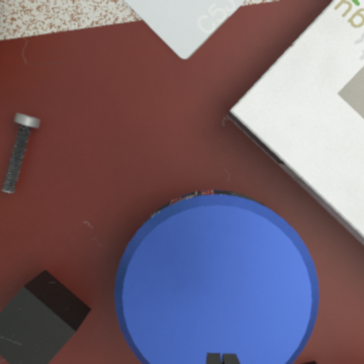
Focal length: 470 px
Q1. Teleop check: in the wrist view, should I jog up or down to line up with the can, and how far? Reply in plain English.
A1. Jog 0.014 m up.

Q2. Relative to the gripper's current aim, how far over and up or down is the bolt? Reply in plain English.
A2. 0.090 m left and 0.068 m up.

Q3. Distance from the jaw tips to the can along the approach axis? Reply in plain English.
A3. Roughly 0.043 m ahead of the tips.

